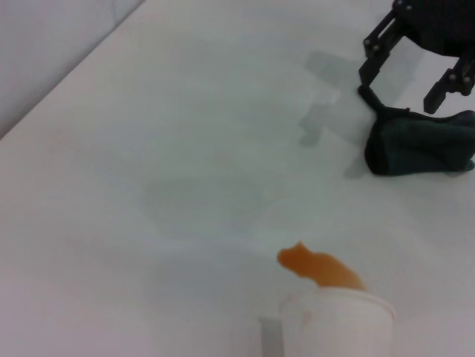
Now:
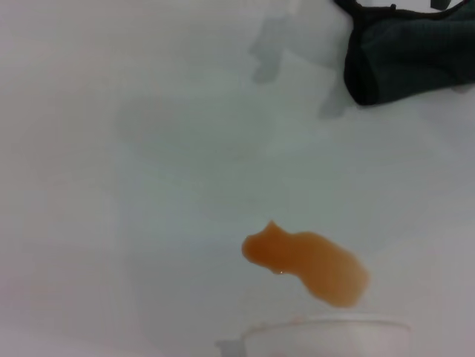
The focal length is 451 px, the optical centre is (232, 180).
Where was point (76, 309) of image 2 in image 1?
[160, 275]
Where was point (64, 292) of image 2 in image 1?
[153, 263]
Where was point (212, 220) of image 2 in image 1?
[258, 234]
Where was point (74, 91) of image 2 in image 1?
[171, 134]
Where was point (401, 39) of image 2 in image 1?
[409, 132]
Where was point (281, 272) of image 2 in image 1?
[303, 276]
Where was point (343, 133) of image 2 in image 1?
[359, 191]
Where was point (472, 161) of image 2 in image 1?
[453, 226]
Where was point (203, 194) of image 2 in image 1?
[254, 216]
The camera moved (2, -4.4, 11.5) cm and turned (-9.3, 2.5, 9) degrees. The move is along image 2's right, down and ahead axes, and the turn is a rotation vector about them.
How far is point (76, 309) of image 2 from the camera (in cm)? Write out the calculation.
Same point in image 1: (160, 275)
Lens distortion: small
Corrected for the turn = (160, 275) rotated by (9.3, -2.5, -9) degrees = (151, 213)
Disparity in y = 213 - 309 = -96 px
Pixels from centre = 213 - 180 = 33 px
Depth = (focal length * move down - pixels from centre * move ahead) / disparity = (451 * (-4.4) - 33 * 11.5) / (-96) = (-1984.4 - 379.5) / (-96) = -2363.9 / (-96) = 24.6 cm
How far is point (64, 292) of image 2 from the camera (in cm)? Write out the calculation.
Same point in image 1: (153, 263)
Lens distortion: small
Corrected for the turn = (153, 263) rotated by (9.3, -2.5, -9) degrees = (142, 202)
Disparity in y = 202 - 292 = -90 px
Pixels from centre = 202 - 180 = 22 px
Depth = (focal length * move down - pixels from centre * move ahead) / disparity = (451 * (-4.4) - 22 * 11.5) / (-90) = (-1984.4 - 253) / (-90) = -2237.4 / (-90) = 24.9 cm
